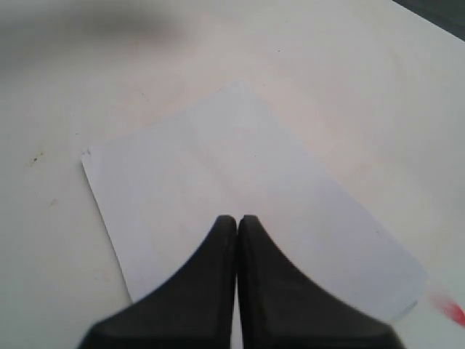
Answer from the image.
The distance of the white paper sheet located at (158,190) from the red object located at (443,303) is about 27.6 cm.
